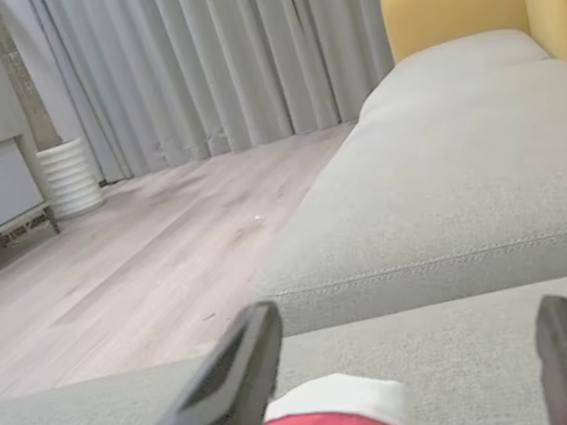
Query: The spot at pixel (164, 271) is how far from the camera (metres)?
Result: approximately 2.15 m
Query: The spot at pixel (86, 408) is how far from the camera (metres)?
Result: approximately 0.47 m
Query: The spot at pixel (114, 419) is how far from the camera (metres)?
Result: approximately 0.44 m
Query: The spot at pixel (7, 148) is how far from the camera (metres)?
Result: approximately 3.16 m
